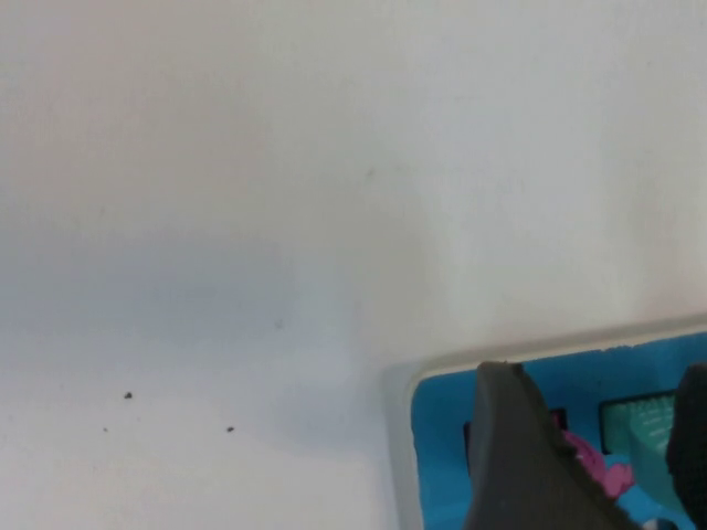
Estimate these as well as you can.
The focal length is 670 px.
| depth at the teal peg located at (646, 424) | 0.15 m |
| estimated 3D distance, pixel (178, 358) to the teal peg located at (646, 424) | 0.11 m |
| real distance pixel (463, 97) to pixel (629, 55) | 0.04 m |
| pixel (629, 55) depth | 0.15 m |
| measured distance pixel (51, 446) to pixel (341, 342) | 0.07 m |
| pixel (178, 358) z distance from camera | 0.16 m |
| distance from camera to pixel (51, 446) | 0.16 m |
